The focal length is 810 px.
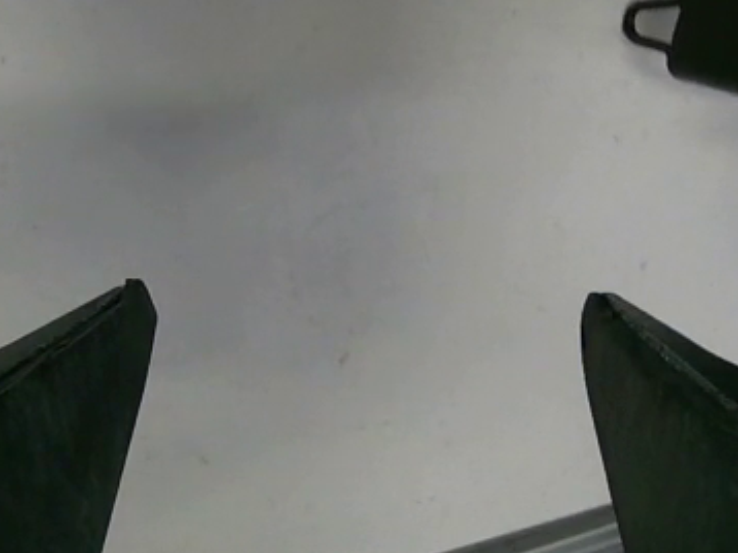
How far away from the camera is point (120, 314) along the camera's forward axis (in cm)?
13.5

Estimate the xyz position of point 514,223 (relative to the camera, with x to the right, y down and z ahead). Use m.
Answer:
(0.056, -0.020, 0.307)

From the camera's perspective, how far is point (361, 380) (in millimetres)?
306

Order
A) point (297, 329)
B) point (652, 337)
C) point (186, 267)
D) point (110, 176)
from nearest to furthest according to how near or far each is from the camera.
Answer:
point (652, 337) < point (110, 176) < point (186, 267) < point (297, 329)

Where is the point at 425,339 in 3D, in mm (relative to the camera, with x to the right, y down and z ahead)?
(22, 24, 312)

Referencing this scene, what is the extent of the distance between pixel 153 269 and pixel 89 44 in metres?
0.070

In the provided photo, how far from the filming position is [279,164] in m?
0.251

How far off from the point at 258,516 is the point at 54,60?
0.598 ft

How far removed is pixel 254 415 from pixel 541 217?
0.430 feet

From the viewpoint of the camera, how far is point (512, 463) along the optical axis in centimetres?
37.0

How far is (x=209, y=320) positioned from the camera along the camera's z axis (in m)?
0.264

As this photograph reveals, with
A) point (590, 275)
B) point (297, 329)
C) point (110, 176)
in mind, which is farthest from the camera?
point (590, 275)

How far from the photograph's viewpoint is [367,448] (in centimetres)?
32.2

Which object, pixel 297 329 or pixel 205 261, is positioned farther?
pixel 297 329

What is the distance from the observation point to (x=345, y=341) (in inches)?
11.58

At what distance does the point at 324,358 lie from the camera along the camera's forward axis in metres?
0.293

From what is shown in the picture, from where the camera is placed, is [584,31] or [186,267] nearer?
[186,267]

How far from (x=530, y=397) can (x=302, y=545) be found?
4.49 inches

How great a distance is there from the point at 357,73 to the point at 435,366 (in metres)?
0.125

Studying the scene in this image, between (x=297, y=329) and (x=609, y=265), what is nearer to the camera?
(x=297, y=329)

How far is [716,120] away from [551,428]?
0.507ft

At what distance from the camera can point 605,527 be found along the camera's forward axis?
0.425 metres

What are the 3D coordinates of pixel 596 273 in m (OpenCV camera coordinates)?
(0.097, -0.002, 0.342)
